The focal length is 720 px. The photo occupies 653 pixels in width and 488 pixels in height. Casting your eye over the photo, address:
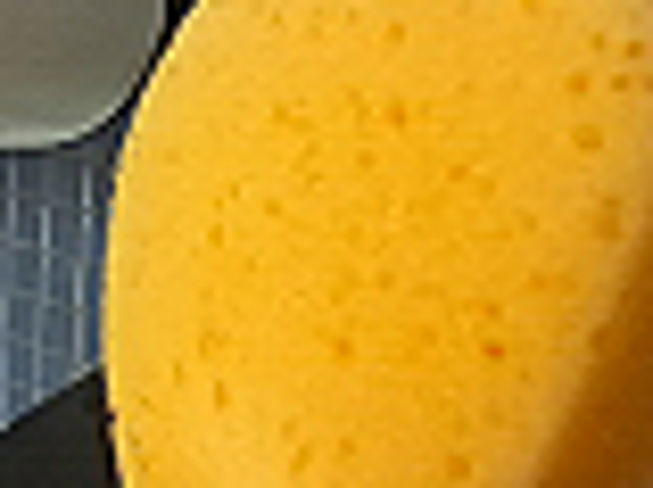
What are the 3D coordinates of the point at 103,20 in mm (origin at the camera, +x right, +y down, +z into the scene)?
(-178, -178, 569)

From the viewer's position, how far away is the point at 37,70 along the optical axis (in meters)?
0.555

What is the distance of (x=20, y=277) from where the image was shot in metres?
0.730

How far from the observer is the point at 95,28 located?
0.568 meters

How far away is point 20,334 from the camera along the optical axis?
0.740 metres

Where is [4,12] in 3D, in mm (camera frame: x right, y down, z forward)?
(-236, -169, 516)

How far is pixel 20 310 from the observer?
0.736m

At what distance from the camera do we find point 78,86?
584 millimetres

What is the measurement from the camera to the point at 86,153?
0.671 metres

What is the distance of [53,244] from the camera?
0.704 meters

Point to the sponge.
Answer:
(467, 252)
